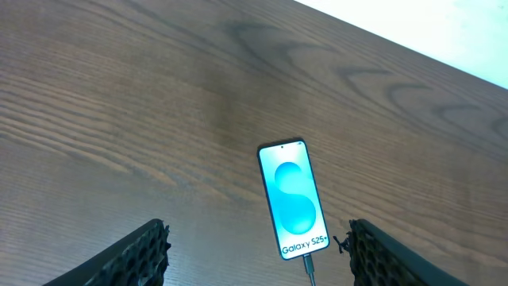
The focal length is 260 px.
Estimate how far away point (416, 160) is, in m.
0.435
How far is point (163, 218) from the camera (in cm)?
32.9
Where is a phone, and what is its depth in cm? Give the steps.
Pixel: (298, 222)
Opposite edges: (279, 142), (306, 253)
Size in pixels = √((306 − 279)² + (253 − 142)²) = 114 px
True size ≈ 15.9 cm
Depth = focal length × true size / size in pixels = 260 × 15.9 / 114 = 36.3 cm
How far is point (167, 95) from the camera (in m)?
0.360
